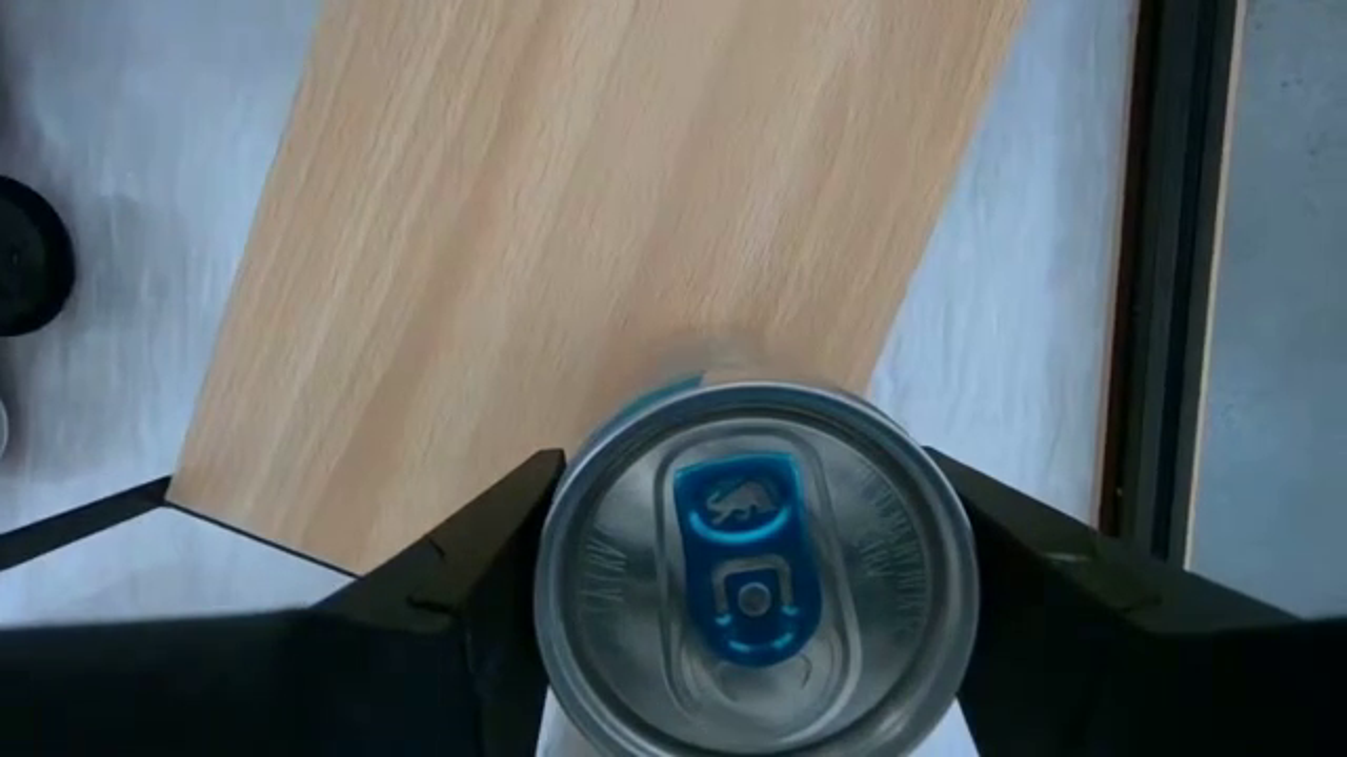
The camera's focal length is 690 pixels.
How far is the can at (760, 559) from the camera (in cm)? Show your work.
Actual size ≈ 5.0 cm
Opposite edges: (539, 559), (973, 559)
Apparent size = 973 - 539 = 434 px
Depth = focal length * actual size / apparent size = 690 * 5.0 / 434 = 7.9 cm
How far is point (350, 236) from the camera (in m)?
0.21
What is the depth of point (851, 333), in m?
0.21
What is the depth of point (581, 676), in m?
0.08
